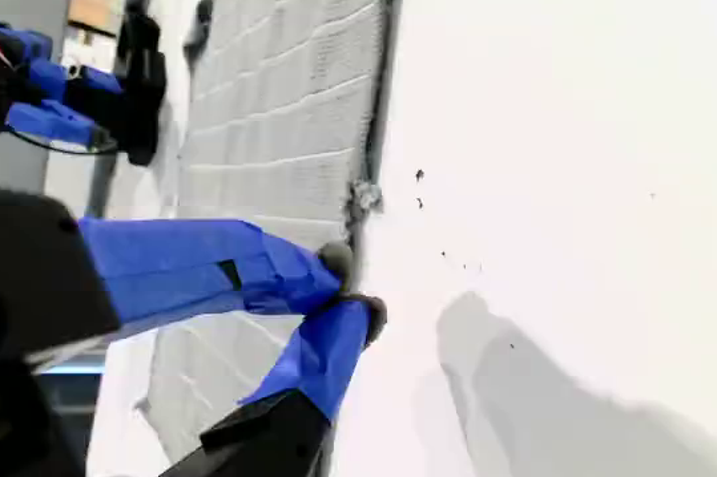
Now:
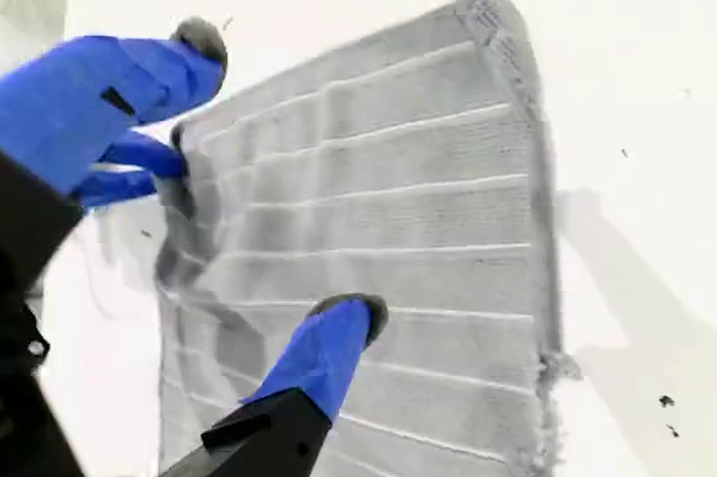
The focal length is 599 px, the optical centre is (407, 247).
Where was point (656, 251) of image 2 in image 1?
[436, 57]
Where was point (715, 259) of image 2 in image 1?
[470, 46]
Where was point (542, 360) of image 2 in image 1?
[350, 191]
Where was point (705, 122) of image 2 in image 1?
out of view
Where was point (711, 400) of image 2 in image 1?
[456, 189]
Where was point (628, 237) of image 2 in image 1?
[421, 51]
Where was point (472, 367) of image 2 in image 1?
[315, 217]
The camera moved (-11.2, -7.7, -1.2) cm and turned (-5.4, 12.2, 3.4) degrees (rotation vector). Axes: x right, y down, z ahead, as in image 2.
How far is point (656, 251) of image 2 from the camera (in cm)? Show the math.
Match in image 1: (436, 57)
Lens distortion: small
With the camera's turn undone = (436, 57) rotated by (5.4, -12.2, -3.4) degrees = (292, -8)
Shift in x = 292 - 656 = -364 px
Pixels from centre = 292 - 407 = -115 px
Depth = (focal length * move right - pixels from centre * move ahead) / shift = (599 * (-11.2) - (-115) * (-1.2)) / (-364) = (-6708.8 - 138) / (-364) = -6846.8 / (-364) = 18.8 cm
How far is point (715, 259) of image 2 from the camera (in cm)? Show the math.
Match in image 1: (470, 46)
Lens distortion: small
With the camera's turn undone = (470, 46) rotated by (5.4, -12.2, -3.4) degrees = (328, -20)
Shift in x = 328 - 715 = -387 px
Pixels from centre = 328 - 407 = -79 px
Depth = (focal length * move right - pixels from centre * move ahead) / shift = (599 * (-11.2) - (-79) * (-1.2)) / (-387) = (-6708.8 - 94.8) / (-387) = -6803.6 / (-387) = 17.6 cm
